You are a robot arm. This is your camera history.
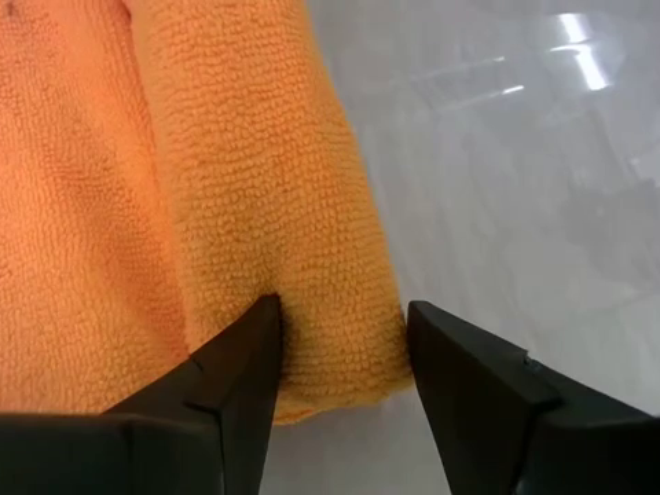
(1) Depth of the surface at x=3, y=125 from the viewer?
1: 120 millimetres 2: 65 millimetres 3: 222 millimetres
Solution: 1
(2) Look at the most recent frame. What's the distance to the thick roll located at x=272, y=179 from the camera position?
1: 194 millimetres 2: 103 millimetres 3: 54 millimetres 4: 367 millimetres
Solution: 2
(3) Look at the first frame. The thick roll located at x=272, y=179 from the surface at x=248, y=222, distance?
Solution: 11 millimetres
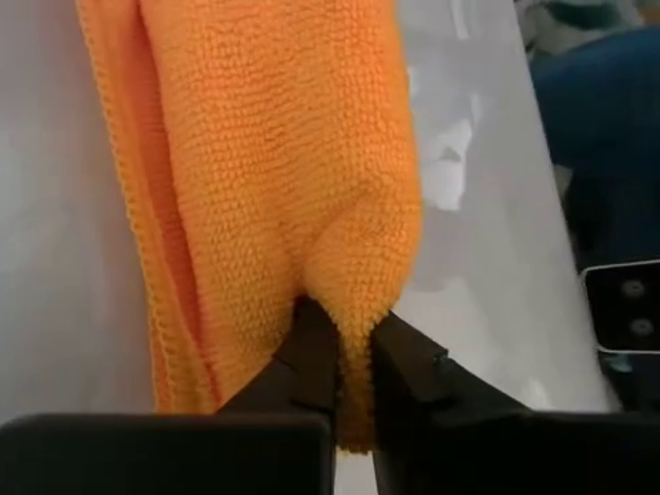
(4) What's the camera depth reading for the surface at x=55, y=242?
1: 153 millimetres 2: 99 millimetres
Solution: 2
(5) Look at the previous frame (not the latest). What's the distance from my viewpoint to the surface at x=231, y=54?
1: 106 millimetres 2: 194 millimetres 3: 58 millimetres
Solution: 1
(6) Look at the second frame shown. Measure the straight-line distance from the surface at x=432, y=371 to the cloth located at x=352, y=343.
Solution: 19 millimetres
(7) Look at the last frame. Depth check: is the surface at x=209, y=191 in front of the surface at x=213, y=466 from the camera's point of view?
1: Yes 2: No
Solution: 2
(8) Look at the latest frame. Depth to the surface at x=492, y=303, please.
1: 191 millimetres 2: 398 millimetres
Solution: 1
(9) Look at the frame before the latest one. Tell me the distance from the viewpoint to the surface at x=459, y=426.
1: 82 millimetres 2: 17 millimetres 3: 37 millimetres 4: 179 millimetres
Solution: 1
